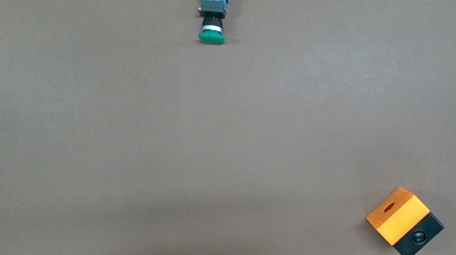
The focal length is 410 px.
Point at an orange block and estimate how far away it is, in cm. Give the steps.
Pixel: (402, 209)
Endpoints: (378, 232), (417, 197)
Span in the image = √((417 − 378)² + (232 − 197)²) = 52 px
Actual span ≈ 7.1 cm
Depth = focal length × actual span ÷ span in the image = 410 × 7.1 ÷ 52 = 56.0 cm
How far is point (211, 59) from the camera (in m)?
0.606
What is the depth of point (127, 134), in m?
0.624
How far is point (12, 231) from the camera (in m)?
0.649
